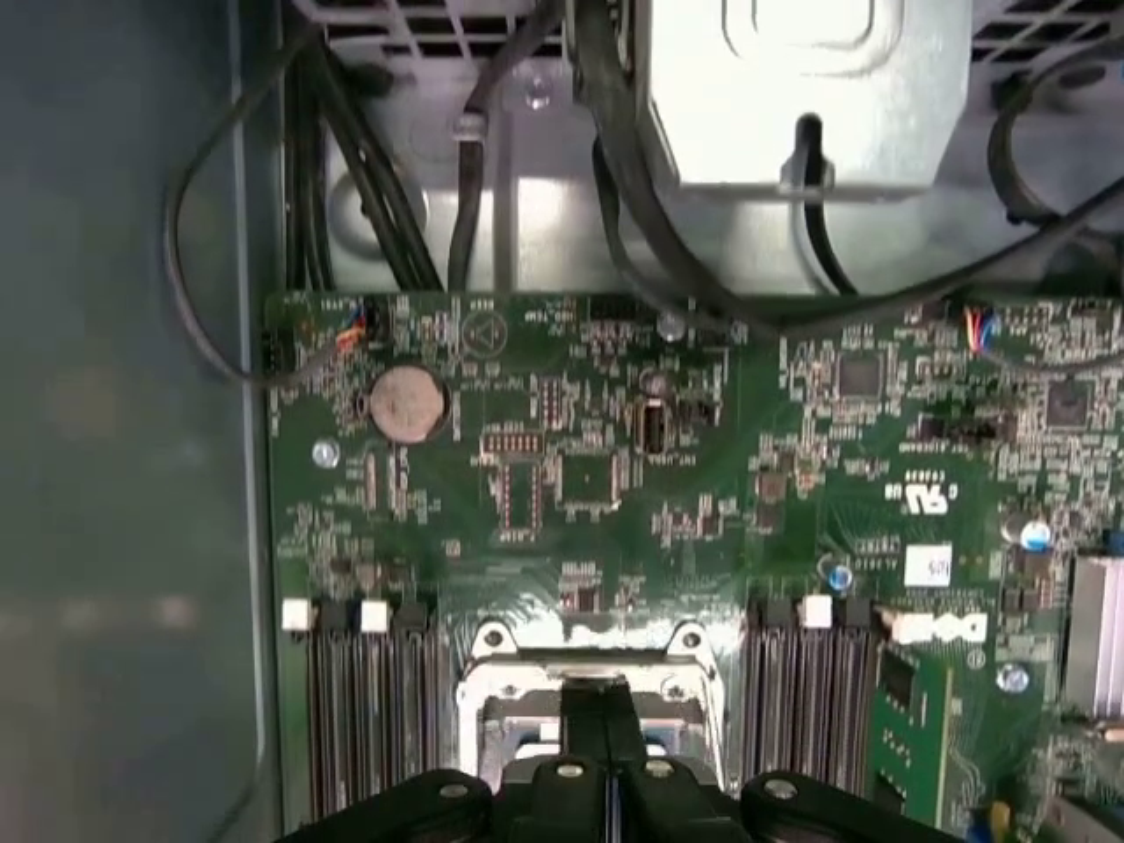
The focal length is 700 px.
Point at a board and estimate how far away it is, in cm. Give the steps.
Location: (599, 478)
Edges: (272, 558), (1070, 571)
Span in the image = √((1070 − 272)² + (571 − 558)²) = 798 px
Actual span ≈ 22.5 cm
Distance from the camera = focal length × actual span / span in the image = 700 × 22.5 / 798 = 19.7 cm
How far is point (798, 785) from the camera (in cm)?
10.1
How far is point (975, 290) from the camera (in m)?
0.195
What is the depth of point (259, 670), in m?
0.192
